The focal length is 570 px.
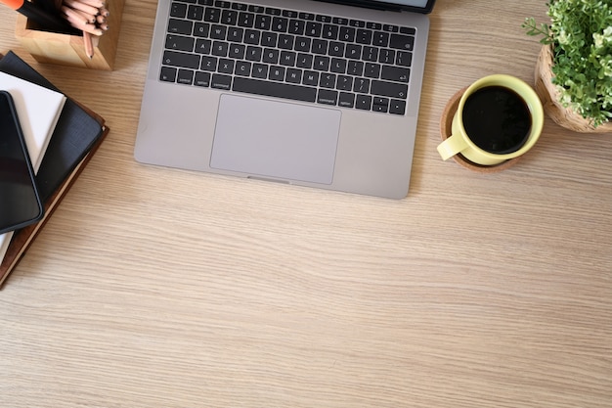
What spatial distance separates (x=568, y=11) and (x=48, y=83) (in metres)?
0.66

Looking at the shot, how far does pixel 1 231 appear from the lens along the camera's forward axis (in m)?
0.71

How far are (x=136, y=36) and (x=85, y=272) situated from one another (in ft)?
1.12

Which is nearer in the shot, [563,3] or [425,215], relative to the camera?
[563,3]

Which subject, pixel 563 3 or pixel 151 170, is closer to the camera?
pixel 563 3

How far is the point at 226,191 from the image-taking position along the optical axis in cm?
81

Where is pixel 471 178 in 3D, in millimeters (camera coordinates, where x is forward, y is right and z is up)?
(826, 238, 37)

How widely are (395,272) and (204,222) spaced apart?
0.28 meters

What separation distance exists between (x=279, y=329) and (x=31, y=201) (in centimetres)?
37

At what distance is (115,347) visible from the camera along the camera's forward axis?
783mm

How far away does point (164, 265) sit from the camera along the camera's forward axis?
797mm

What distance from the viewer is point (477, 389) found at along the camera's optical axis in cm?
81

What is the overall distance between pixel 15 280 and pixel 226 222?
0.30 m

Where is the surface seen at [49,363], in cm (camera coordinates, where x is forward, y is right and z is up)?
(78, -35, -22)

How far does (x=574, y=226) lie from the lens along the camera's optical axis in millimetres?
827

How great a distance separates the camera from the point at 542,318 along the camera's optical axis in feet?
2.69

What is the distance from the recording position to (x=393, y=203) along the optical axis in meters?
0.82

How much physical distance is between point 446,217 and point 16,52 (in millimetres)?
653

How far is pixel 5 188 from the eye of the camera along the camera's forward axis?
2.40 ft

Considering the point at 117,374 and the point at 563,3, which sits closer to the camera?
the point at 563,3

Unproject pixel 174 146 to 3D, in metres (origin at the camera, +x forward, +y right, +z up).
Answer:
(0.80, -0.18, 0.08)
